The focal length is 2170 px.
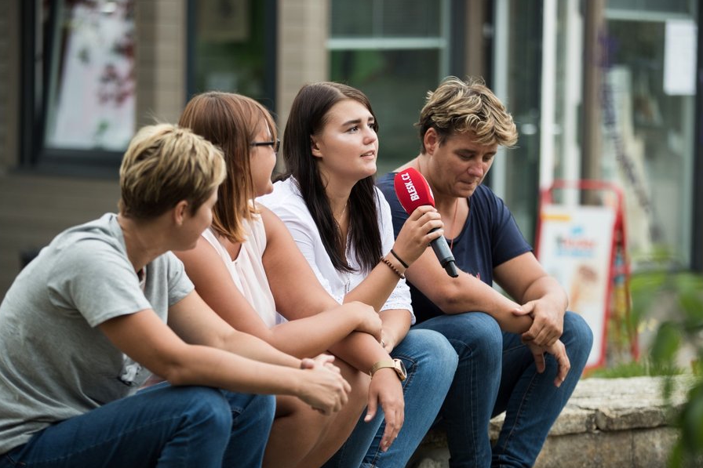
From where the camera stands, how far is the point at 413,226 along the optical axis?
5.68 metres

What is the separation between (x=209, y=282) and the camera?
5.15 meters

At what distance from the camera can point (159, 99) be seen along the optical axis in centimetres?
1190

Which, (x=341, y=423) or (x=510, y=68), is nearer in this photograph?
(x=341, y=423)

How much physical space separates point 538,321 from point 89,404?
80.5 inches

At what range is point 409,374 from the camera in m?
5.80

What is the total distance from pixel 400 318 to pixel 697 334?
3769 mm

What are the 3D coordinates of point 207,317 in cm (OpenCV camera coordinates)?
(-33, 19, 494)

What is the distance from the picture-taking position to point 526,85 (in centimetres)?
1416

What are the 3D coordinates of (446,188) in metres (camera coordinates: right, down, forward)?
(0.29, -0.14, 6.67)

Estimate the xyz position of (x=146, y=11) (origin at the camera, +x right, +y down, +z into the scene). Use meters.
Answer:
(-1.13, -1.23, 11.98)

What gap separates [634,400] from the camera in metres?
7.72

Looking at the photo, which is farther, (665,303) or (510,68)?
(510,68)

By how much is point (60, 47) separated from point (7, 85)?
395 millimetres

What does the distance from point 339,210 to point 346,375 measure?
32.1 inches

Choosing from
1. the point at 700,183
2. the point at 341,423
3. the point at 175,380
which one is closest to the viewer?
the point at 175,380

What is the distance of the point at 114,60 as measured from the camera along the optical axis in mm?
12803

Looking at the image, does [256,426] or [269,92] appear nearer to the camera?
[256,426]

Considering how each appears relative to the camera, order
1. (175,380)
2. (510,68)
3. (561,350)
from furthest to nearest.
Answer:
1. (510,68)
2. (561,350)
3. (175,380)

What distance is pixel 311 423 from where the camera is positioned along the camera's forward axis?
5173 millimetres

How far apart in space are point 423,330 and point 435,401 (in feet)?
0.86

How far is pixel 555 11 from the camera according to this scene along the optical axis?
13.1m

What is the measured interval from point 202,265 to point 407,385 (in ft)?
2.90
